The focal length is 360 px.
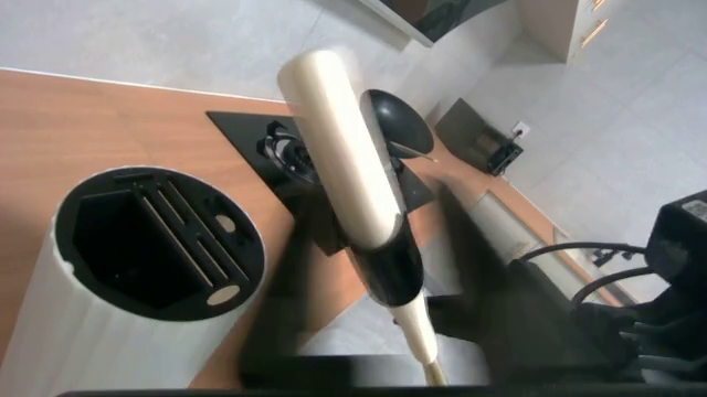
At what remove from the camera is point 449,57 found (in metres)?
1.348

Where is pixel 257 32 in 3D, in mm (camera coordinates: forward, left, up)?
(729, 196, 356)

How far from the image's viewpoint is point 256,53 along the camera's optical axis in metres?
0.769

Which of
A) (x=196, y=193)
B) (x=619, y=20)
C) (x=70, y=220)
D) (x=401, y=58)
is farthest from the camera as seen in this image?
(x=619, y=20)

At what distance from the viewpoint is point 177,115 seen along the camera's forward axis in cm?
66.4

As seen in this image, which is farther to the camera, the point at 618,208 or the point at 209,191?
the point at 618,208

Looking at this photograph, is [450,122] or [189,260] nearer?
[189,260]

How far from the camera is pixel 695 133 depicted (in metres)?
1.382

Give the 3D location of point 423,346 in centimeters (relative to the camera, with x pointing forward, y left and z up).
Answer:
(13.2, -2.6, -5.3)

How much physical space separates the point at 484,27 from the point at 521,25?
0.311 metres

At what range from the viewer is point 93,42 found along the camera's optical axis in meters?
0.554

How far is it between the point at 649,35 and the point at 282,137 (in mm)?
1563

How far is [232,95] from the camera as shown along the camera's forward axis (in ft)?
2.683

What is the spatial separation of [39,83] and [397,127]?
76.9cm

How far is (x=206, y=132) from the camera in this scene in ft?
2.226

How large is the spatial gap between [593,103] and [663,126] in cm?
27.1

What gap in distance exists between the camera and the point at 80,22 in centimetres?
52.3
